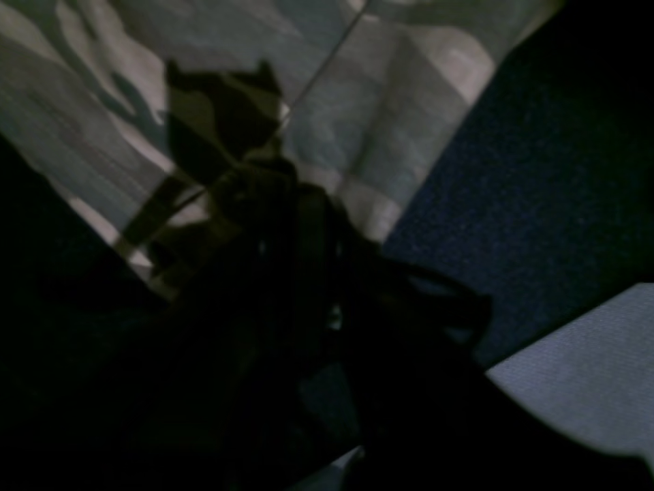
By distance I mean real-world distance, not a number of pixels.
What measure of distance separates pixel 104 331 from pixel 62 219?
4.8cm

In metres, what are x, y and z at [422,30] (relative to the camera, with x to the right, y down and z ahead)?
(0.027, -0.061, 0.107)

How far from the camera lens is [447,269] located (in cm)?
13.4

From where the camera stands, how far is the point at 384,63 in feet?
0.362

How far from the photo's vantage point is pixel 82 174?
12.7 centimetres

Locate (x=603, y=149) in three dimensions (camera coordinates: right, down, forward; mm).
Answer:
(86, -30, 121)

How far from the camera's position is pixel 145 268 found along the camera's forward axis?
136 mm

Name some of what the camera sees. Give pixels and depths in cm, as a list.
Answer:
- t-shirt [83,95]: 11.9 cm

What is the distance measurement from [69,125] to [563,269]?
0.585 ft

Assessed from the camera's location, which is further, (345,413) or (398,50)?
(345,413)

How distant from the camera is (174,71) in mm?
116

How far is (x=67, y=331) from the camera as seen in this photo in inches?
5.78

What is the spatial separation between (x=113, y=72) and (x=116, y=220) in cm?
5.0

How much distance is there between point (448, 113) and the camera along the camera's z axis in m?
0.109

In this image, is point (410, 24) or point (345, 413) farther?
point (345, 413)

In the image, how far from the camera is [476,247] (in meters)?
0.131

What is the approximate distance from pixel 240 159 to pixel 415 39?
64mm
